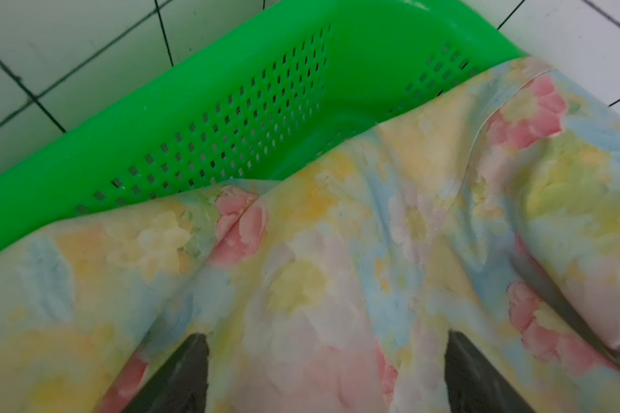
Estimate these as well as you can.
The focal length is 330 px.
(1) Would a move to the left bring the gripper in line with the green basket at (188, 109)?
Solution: Yes
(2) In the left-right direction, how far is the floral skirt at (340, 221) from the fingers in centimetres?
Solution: Right 1.1 centimeters
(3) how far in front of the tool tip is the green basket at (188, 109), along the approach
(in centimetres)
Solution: About 7.5 centimeters
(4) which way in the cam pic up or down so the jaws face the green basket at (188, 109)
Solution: Up
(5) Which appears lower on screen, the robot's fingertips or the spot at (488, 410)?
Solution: The spot at (488, 410)
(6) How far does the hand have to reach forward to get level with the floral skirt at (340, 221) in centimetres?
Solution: About 5.2 centimeters
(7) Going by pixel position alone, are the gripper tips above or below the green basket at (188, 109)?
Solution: Below
